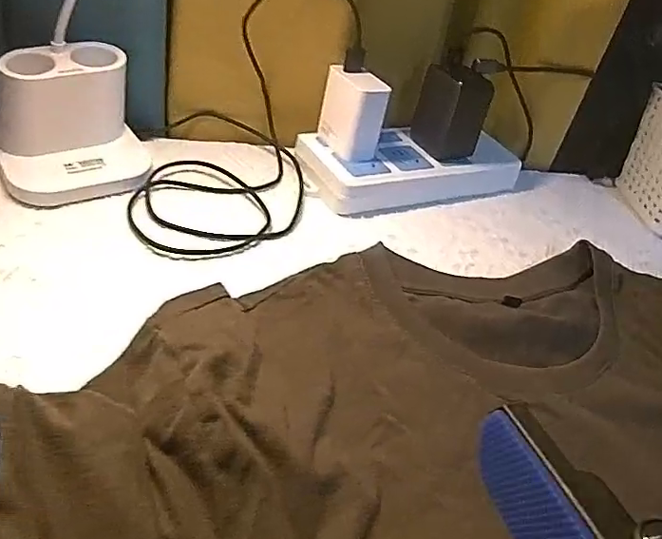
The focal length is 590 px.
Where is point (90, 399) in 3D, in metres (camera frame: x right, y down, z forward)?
(-0.094, 0.053, 0.213)

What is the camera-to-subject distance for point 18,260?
0.29 m

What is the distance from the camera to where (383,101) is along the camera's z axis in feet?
1.27

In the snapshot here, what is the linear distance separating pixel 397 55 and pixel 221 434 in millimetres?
322

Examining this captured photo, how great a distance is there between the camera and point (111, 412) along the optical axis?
0.21 meters

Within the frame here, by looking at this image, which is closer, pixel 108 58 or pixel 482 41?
pixel 108 58

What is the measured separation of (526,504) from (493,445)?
18 mm

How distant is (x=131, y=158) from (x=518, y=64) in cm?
31.8

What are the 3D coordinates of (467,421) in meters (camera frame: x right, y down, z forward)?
(0.070, 0.076, 0.282)

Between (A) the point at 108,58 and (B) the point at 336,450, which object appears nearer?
(B) the point at 336,450

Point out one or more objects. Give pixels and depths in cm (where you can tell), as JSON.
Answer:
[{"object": "brown T-shirt", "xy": [340, 471], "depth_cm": 23.5}, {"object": "white cover", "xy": [17, 300], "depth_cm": 26.9}, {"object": "lamp", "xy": [69, 129], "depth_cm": 35.4}, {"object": "black cable", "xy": [217, 205]}]

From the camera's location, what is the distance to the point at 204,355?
0.24 metres

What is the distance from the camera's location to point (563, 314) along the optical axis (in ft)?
1.16

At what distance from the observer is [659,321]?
0.38 m

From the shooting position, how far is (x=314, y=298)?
32.1 centimetres

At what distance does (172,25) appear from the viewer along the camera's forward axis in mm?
379

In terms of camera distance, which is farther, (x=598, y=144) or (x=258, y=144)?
(x=598, y=144)

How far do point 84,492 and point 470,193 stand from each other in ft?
1.20
